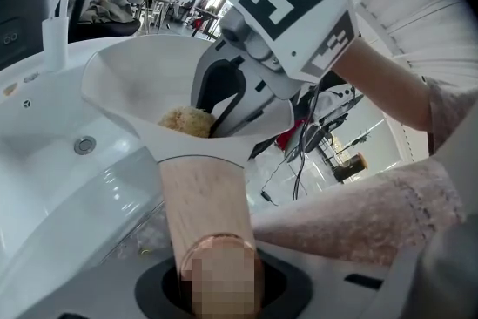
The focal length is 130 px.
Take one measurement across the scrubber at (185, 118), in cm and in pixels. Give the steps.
Actual span ≈ 5.4 cm
Edges: (166, 112), (211, 127)
Apparent span = √((211 − 166)² + (127 − 112)²) = 47 px
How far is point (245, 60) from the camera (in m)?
0.101
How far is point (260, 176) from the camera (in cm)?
156.0
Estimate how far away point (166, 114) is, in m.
0.131
